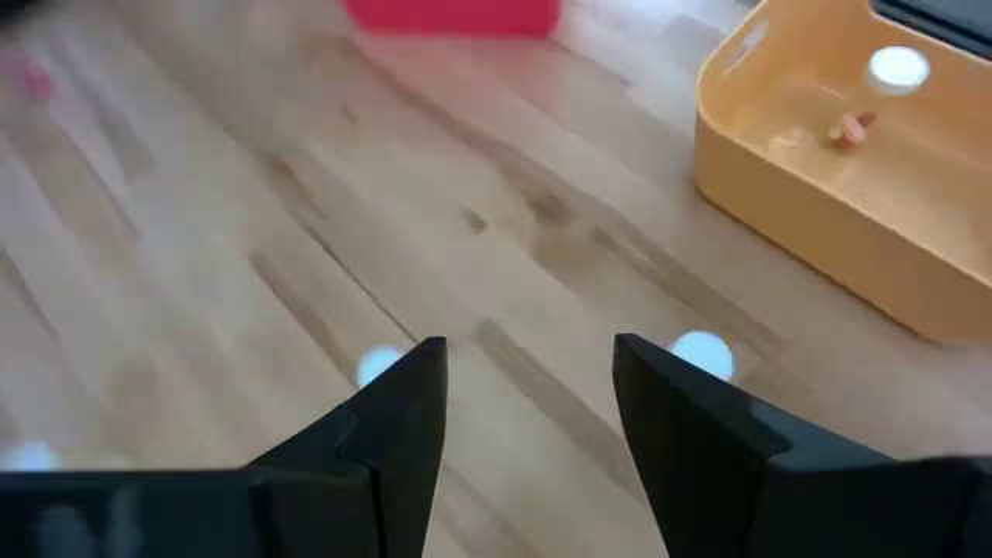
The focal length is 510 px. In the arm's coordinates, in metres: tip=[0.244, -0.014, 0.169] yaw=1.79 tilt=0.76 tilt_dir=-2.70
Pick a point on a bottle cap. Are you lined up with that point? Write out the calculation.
Bottle cap: pixel (896, 67)
Going straight down, the gripper lands at: (585, 433)
Offset right in the picture ≈ 0.170 m
Offset up in the picture ≈ 0.169 m
Picture right, in the arm's axes = (cos(yaw), sin(yaw)) = (cos(1.79), sin(1.79)) = (-0.217, 0.976)
Picture up, in the arm's axes = (-sin(yaw), cos(yaw)) = (-0.976, -0.217)
Move = offset right × picture right + offset up × picture up = 0.170 × (-0.217, 0.976) + 0.169 × (-0.976, -0.217) = (-0.202, 0.129) m
Target = tip + move = (0.244, -0.014) + (-0.202, 0.129) = (0.042, 0.115) m
Length of the move = √((-0.202)² + 0.129²) = 0.240 m
Lined up (within 0.02 m)? 0.240 ≥ 0.02, so no
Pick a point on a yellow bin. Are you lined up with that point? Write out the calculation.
Yellow bin: pixel (862, 211)
Going straight down, the gripper lands at: (585, 433)
Offset right in the picture ≈ 0.126 m
Offset up in the picture ≈ 0.083 m
Picture right, in the arm's axes = (cos(yaw), sin(yaw)) = (cos(1.79), sin(1.79)) = (-0.217, 0.976)
Picture up, in the arm's axes = (-sin(yaw), cos(yaw)) = (-0.976, -0.217)
Move = offset right × picture right + offset up × picture up = 0.126 × (-0.217, 0.976) + 0.083 × (-0.976, -0.217) = (-0.108, 0.105) m
Target = tip + move = (0.244, -0.014) + (-0.108, 0.105) = (0.136, 0.091) m
Length of the move = √((-0.108)² + 0.105²) = 0.151 m
Lined up (within 0.02 m)? 0.151 ≥ 0.02, so no
